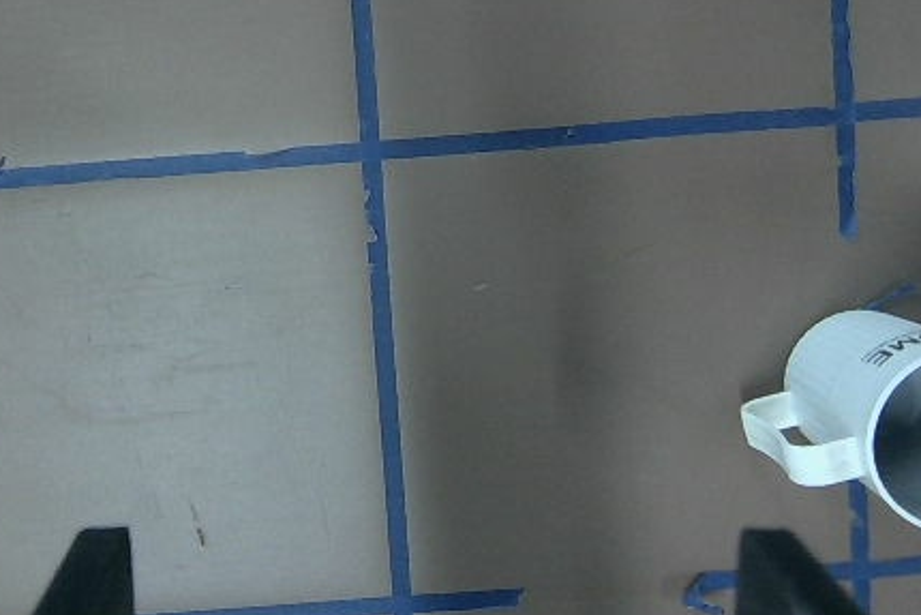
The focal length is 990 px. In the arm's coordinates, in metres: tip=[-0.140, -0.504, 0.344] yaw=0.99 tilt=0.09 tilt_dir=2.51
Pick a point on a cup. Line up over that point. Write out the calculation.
Cup: at (913, 418)
Where the gripper would land: (378, 293)
Offset right in the image ~ 0.271 m
Offset up in the image ~ -0.070 m
Image right, in the arm's axes = (cos(yaw), sin(yaw)) = (cos(0.99), sin(0.99)) = (0.549, 0.836)
Image up, in the arm's axes = (-sin(yaw), cos(yaw)) = (-0.836, 0.549)
Move = offset right * image right + offset up * image up = 0.271 * (0.549, 0.836) + (-0.070) * (-0.836, 0.549) = (0.207, 0.188) m
Target = tip + move = (-0.140, -0.504) + (0.207, 0.188) = (0.067, -0.316) m
Distance to move = sqrt(0.207**2 + 0.188**2) = 0.280 m
Lined up to begin with (within 0.02 m)? 0.280 >= 0.02, so no
